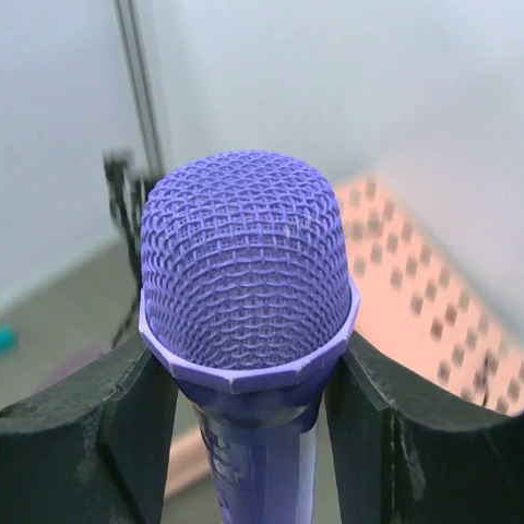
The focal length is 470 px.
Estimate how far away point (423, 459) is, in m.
0.058
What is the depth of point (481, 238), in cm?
66.7
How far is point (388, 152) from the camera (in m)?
0.691
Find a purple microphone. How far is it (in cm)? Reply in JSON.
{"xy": [248, 292], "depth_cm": 9.1}
